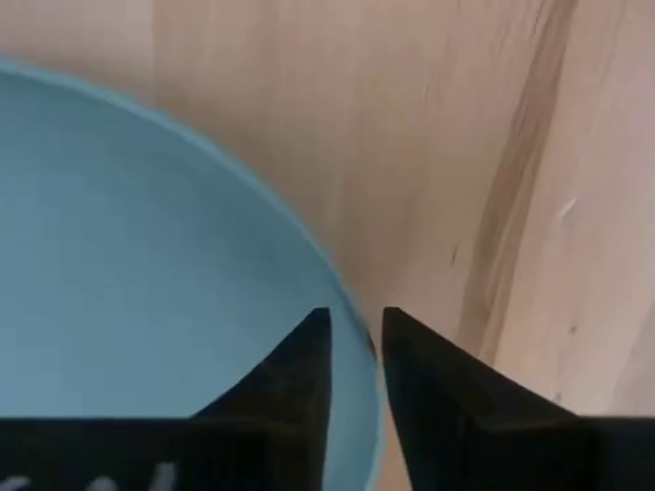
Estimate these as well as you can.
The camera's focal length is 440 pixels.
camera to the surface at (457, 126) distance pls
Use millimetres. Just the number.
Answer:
102
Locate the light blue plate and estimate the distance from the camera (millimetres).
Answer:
(90, 259), 115 millimetres
